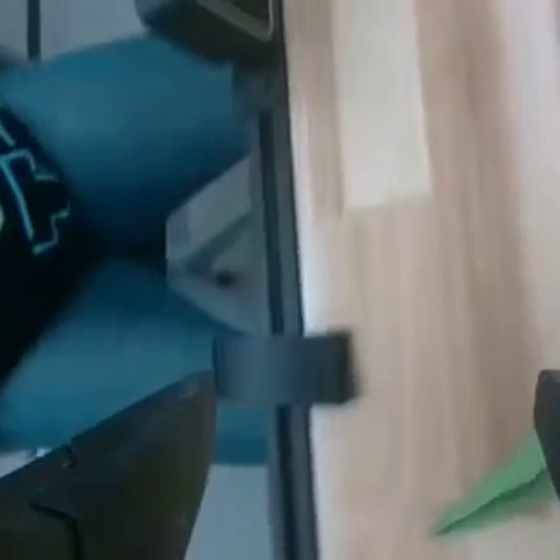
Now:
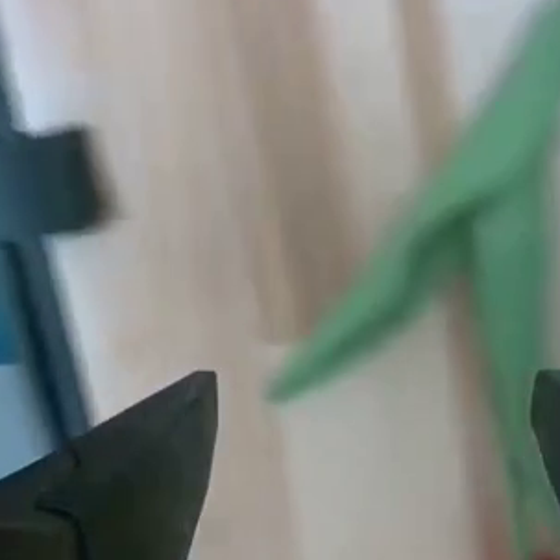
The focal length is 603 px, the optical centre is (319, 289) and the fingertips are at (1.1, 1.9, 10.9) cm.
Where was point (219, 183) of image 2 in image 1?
[441, 381]
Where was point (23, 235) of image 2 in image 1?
[293, 402]
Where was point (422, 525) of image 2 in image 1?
out of view
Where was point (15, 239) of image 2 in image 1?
[288, 404]
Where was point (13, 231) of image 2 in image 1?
[287, 399]
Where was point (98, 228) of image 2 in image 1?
[349, 402]
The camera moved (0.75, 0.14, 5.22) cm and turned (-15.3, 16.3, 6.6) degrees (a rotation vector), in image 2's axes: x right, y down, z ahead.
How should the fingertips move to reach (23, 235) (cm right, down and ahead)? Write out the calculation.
In image 1: (293, 402)
Lens distortion: small
Without the rotation = (293, 402) rotated by (15.3, -16.3, -6.6) degrees = (120, 253)
Shift in x = 120 − 23 = 97 px
Pixels from centre = 120 − 319 = -199 px
Depth = (focal length × move right − pixels from centre × move ahead) ÷ shift = (603 × 0.75 − (-199) × 5.22) ÷ 97 = (452.25 − (-1038.78)) ÷ 97 = 1491.03 ÷ 97 = 15.4 cm
Right of the camera = (x − centre x) × depth ÷ focal length = (23 − 319) × 15.4 ÷ 603 = -7.6 cm
Down from the camera = (y − centre y) × depth ÷ focal length = (235 − 289) × 15.4 ÷ 603 = -1.4 cm
Offset = (right, down, depth) − fingertips = (-7.6, -1.4, 15.4) − (1.1, 1.9, 10.9) = (-8.7, -3.3, 4.5) cm
Is that point where the fingertips would close? no
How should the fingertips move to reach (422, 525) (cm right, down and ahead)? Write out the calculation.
In image 1: out of view, so can't triangulate
Estimated depth ≈ 14.2 cm
Right of the camera = (x − centre x) × depth ÷ focal length = (422 − 319) × 14.2 ÷ 603 = 2.4 cm
Down from the camera = (y − centre y) × depth ÷ focal length = (525 − 289) × 14.2 ÷ 603 = 5.6 cm
Offset = (right, down, depth) − fingertips = (2.4, 5.6, 14.2) − (1.1, 1.9, 10.9) = (1.3, 3.7, 3.3) cm
Is that point where the fingertips would close? no
